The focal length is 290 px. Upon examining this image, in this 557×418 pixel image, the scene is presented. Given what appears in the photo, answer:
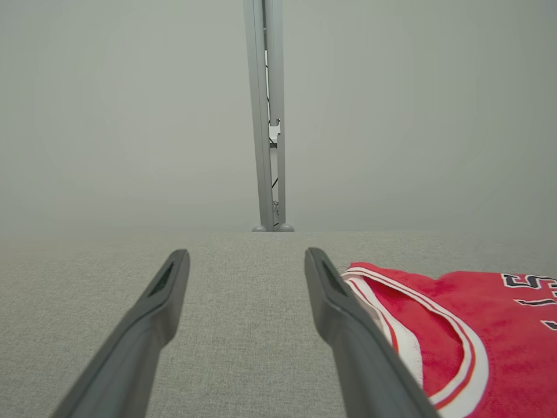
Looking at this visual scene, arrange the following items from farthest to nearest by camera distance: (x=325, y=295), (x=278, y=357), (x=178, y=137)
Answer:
(x=178, y=137), (x=278, y=357), (x=325, y=295)

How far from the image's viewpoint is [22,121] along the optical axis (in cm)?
64.8

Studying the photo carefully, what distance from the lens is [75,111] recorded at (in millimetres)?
640

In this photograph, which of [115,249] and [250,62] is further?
[250,62]

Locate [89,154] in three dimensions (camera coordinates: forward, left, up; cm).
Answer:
(68.2, 48.4, 14.1)

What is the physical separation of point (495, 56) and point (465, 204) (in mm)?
312

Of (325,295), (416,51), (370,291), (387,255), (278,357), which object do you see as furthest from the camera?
(416,51)

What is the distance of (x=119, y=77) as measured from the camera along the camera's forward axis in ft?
2.006

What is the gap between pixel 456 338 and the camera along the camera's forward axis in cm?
22.0

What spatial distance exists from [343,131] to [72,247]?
22.88 inches

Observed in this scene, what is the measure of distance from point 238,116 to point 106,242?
388 millimetres

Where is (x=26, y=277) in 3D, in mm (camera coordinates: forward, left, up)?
(338, 333, -92)

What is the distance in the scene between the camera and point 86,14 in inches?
21.97

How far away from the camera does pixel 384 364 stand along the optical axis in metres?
0.066

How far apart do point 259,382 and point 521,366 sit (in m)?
0.175

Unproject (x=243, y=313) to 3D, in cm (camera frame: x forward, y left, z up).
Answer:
(27.4, 3.4, -10.0)

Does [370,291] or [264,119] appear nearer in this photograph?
[370,291]

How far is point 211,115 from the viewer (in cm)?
64.7

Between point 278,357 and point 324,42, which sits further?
point 324,42

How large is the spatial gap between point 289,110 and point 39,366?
1.983 ft

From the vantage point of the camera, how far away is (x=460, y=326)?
0.230 metres

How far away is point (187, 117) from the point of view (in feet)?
2.125

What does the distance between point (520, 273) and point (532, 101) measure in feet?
1.489
